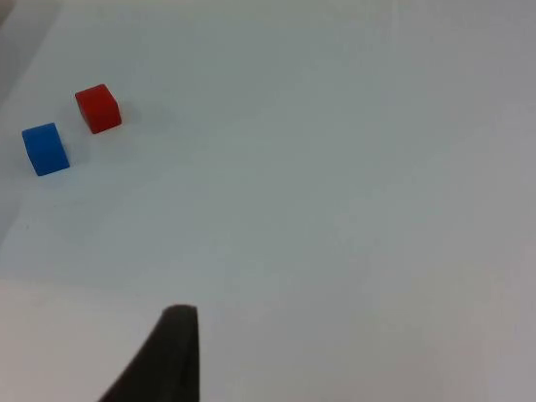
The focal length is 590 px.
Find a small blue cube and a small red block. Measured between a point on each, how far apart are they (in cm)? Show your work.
Small blue cube: pixel (42, 139), depth ≈ 49.9 cm
Small red block: pixel (98, 105), depth ≈ 52.7 cm
Gap in the image plane ≈ 5.2 cm
Depth gap = 52.7 − 49.9 = 2.8 cm
Distance = √(gap in the image plane² + depth gap²) = √(5.2² + 2.8²) = 5.9 cm
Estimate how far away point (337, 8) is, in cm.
66.1
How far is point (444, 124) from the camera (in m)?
0.542
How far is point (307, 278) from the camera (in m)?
0.441
